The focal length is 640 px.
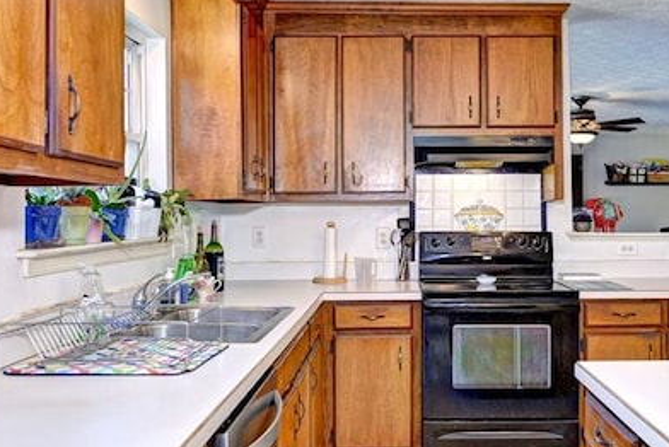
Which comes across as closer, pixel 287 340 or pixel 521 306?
pixel 287 340

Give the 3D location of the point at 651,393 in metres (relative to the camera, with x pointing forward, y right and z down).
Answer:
(1.19, 0.63, 0.34)

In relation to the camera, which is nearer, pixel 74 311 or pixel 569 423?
pixel 74 311

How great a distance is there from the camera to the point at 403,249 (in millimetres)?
3596

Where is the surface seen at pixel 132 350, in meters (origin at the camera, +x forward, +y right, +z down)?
(1.72, -0.52, 0.33)

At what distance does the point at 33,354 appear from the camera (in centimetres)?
172

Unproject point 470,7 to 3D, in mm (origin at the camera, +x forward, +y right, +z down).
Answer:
(3303, 704, -1106)

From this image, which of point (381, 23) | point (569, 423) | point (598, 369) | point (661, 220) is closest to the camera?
point (598, 369)

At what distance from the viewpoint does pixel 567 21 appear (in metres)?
3.52

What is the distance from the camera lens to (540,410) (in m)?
2.86

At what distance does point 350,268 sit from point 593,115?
332cm

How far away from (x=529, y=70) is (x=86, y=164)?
2533 millimetres

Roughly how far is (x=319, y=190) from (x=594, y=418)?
2.21 metres

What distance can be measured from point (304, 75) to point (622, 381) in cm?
252

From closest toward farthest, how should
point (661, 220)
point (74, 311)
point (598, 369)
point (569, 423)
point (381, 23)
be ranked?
point (598, 369)
point (74, 311)
point (569, 423)
point (381, 23)
point (661, 220)

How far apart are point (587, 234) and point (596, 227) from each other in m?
1.52

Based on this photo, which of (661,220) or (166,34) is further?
(661,220)

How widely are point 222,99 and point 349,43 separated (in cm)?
79

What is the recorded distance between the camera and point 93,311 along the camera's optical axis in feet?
6.35

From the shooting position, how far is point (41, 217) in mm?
1889

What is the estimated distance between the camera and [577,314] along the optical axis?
2889mm

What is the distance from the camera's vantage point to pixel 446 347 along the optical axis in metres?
2.94

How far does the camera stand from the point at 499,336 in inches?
114
